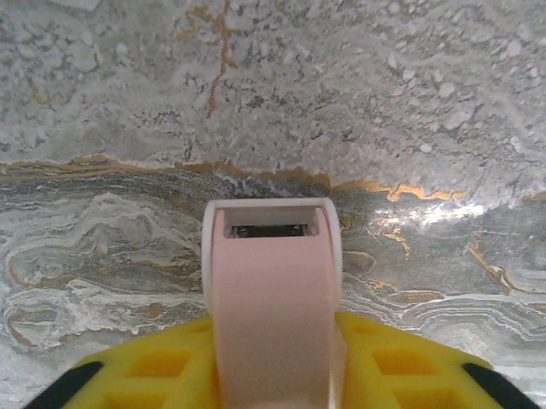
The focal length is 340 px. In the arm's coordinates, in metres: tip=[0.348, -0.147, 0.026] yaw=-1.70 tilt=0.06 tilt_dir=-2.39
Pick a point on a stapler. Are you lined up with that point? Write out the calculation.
Stapler: pixel (274, 344)
Spot straight below the gripper: (280, 303)
Error right in the image: about -0.002 m
Error up in the image: about 0.021 m (as if seen from straight overhead; perspective puts the point's pixel below the landing spot)
Image right, in the arm's axes = (cos(yaw), sin(yaw)) = (cos(-1.70), sin(-1.70)) = (-0.129, -0.992)
Image up, in the arm's axes = (-sin(yaw), cos(yaw)) = (0.992, -0.129)
Move = error right * image right + error up * image up = -0.002 * (-0.129, -0.992) + 0.021 * (0.992, -0.129) = (0.021, -0.001) m
New position = tip + move = (0.348, -0.147) + (0.021, -0.001) = (0.369, -0.148) m
Distance to move = sqrt(0.021^2 + (-0.001)^2) = 0.021 m
Lined up (within 0.02 m)? 0.021 >= 0.02, so no
